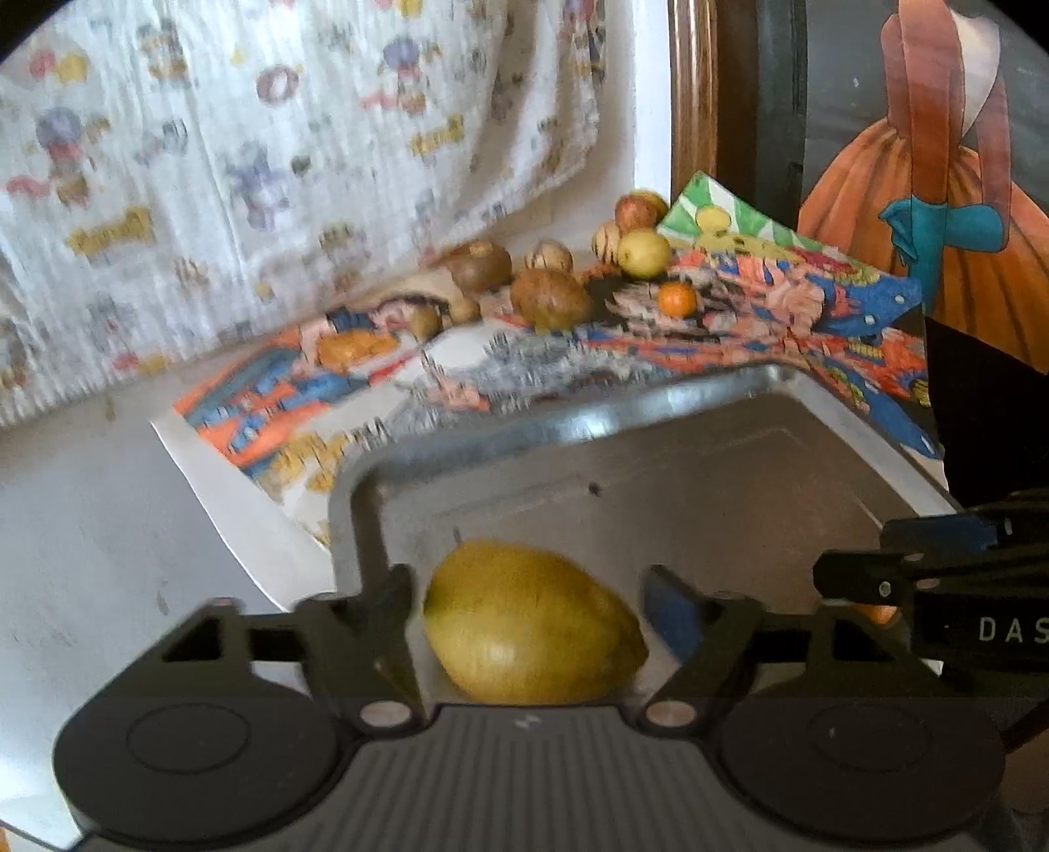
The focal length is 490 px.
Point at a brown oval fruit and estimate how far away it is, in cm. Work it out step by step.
Pixel: (548, 300)
Edges: (511, 300), (591, 300)
Size in the image = 591 - 511 = 80 px
Real size: about 6.4 cm
Distance from the camera = focal length * real size / size in the image = 490 * 6.4 / 80 = 39.2 cm
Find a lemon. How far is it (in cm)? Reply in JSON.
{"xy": [642, 252], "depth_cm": 47.4}
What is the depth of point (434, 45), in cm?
33.2
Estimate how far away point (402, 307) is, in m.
0.455
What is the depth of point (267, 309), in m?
0.356
